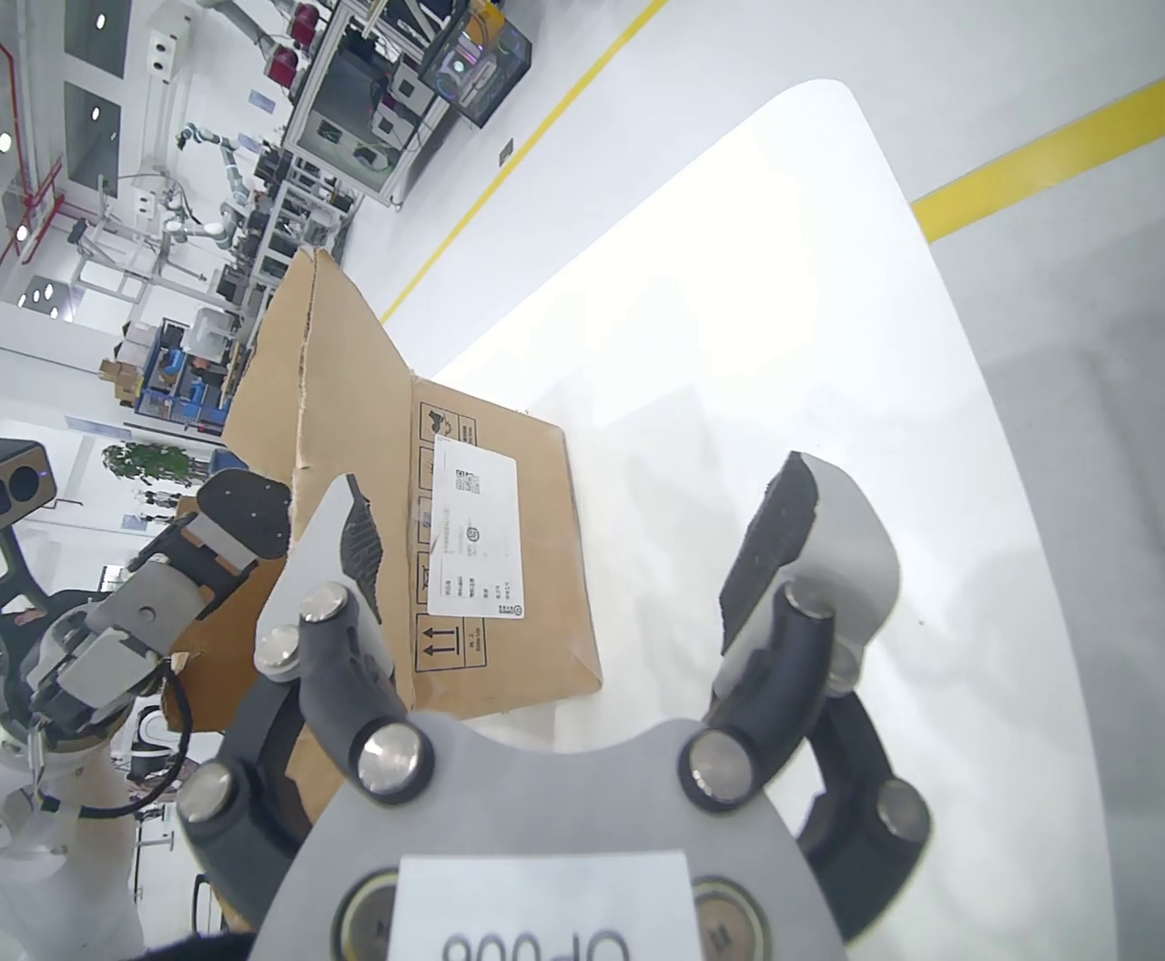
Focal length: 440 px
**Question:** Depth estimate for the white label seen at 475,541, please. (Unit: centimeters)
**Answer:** 31.6

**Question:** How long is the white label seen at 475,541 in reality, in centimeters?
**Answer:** 12.9

